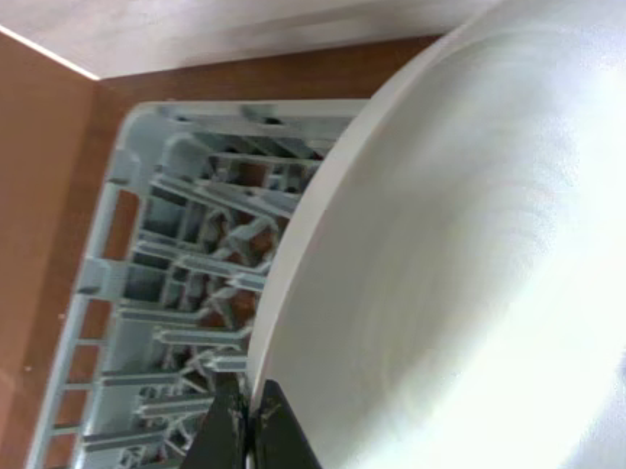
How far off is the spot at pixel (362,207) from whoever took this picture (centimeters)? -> That's 11.0 centimeters.
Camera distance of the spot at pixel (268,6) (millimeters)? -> About 364 millimeters from the camera.
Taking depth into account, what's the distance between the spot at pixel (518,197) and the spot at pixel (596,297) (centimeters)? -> I get 7.4 centimeters.
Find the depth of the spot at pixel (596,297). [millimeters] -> About 191 millimeters from the camera.
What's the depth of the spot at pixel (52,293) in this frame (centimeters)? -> 57.1 centimeters or so.
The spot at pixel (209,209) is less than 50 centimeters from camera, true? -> Yes.
